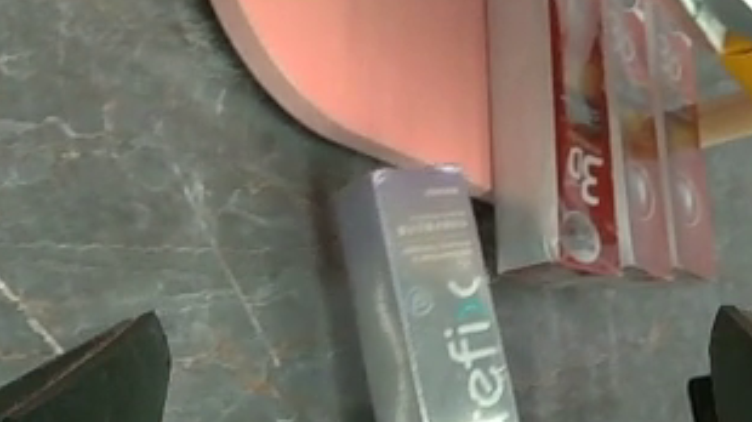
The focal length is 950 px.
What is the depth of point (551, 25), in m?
0.488
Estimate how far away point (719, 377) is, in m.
0.146
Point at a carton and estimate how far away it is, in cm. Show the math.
Location: (435, 362)
Edge pixels: (372, 396), (505, 368)
Size in the image = sqrt((505 - 372)**2 + (396 - 368)**2) = 136 px
True size ~ 5.5 cm
Depth = focal length * true size / size in the image = 950 * 5.5 / 136 = 38.4 cm
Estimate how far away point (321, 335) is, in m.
0.416
